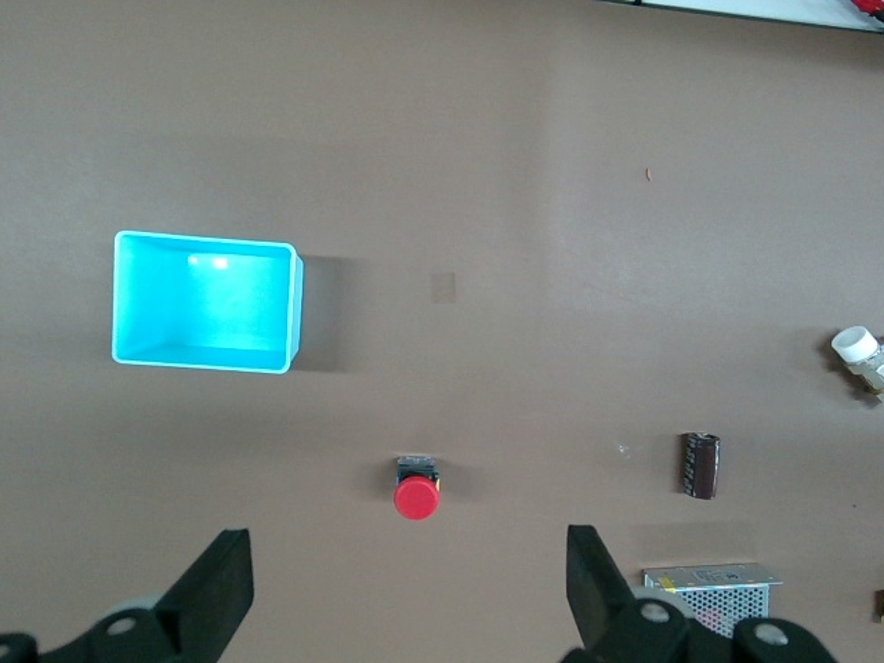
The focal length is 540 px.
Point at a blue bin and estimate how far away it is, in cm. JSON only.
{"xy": [200, 303], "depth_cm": 50.3}
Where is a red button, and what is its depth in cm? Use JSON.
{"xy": [416, 497], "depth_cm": 46.0}
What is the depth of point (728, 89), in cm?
52.0
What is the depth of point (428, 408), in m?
0.530
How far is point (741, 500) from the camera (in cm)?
56.5
